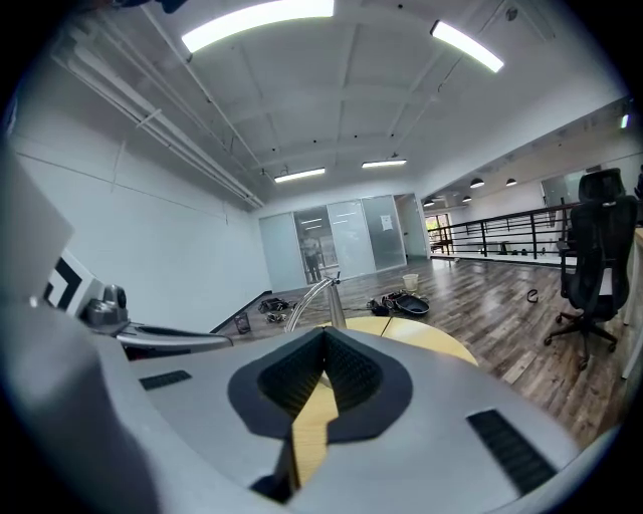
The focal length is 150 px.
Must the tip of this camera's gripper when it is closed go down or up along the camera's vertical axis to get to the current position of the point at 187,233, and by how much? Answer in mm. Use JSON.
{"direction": "up", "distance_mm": 385}

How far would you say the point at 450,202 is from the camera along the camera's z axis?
466.7cm

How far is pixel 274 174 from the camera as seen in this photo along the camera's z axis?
435.1 cm

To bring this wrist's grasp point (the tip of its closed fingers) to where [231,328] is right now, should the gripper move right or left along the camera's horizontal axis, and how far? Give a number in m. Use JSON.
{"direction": "left", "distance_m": 1.612}

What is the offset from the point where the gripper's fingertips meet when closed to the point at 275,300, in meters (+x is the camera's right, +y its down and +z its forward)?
(-1.010, 0.997, 3.079)

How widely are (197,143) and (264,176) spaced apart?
2332mm

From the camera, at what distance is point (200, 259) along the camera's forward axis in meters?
2.269

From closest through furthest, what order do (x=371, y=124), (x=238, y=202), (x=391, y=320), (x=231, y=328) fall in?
(x=391, y=320) → (x=231, y=328) → (x=371, y=124) → (x=238, y=202)

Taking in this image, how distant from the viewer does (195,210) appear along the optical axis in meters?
2.282

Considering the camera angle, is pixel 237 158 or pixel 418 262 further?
pixel 418 262

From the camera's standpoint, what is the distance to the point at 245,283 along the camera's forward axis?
3554mm

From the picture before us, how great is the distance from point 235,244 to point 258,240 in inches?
46.38

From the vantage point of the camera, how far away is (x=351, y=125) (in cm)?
300.6

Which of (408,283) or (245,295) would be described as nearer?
(408,283)

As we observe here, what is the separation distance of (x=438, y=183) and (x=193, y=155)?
565.4cm

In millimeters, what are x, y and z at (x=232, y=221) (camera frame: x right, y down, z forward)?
(-2278, -813, 3507)

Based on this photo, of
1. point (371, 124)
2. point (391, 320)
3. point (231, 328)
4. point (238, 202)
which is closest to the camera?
point (391, 320)

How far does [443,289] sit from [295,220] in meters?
4.208

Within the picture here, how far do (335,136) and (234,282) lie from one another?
434.8 cm

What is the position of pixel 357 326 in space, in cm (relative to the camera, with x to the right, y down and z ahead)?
(13.6, 28.4, 54.2)

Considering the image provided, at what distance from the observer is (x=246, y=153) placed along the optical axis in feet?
10.549

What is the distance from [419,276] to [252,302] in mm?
4162

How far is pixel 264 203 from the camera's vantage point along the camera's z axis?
4666 millimetres

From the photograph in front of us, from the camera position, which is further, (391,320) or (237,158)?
(237,158)

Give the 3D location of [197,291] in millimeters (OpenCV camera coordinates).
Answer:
(-2052, 636, 2052)

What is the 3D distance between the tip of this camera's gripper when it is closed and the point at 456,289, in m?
2.876

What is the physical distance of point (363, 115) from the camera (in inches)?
105.98
